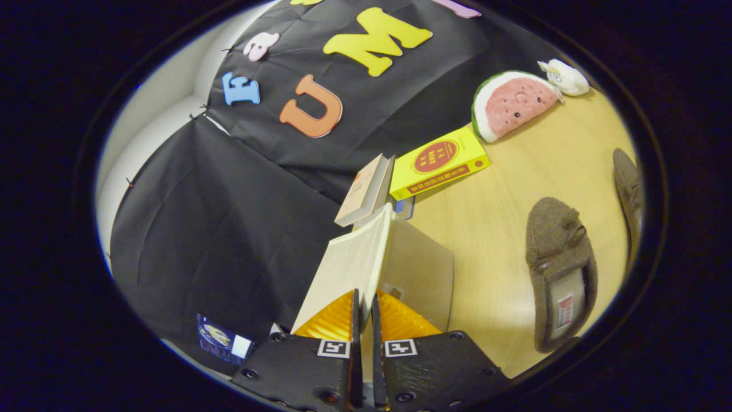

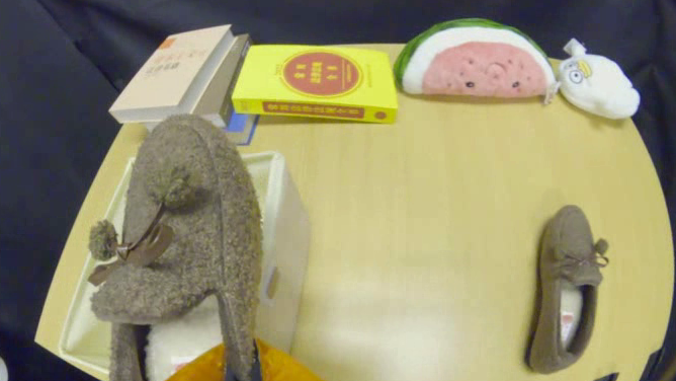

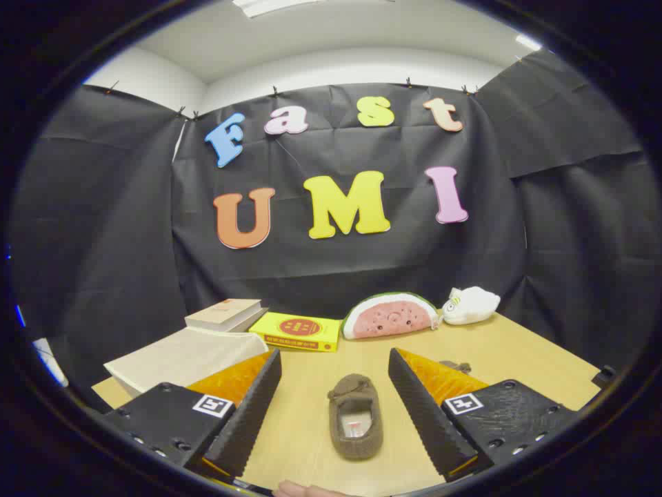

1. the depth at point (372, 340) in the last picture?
approximately 24.0 inches
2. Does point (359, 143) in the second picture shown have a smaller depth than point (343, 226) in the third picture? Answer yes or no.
yes
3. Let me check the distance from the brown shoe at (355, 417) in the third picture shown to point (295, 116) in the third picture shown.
approximately 57.2 inches
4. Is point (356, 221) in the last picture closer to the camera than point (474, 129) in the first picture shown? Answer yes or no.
no
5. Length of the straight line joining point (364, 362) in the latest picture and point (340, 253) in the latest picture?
approximately 22.3 inches
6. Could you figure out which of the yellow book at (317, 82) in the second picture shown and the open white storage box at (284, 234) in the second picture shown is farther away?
the yellow book
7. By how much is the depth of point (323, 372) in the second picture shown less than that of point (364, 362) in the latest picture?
6.5 inches
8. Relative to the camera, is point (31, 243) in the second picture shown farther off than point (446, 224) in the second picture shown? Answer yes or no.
yes
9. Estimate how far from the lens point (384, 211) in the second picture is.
approximately 17.5 inches
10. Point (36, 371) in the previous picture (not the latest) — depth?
approximately 22.1 inches
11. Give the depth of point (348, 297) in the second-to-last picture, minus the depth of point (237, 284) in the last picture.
-24.7 inches
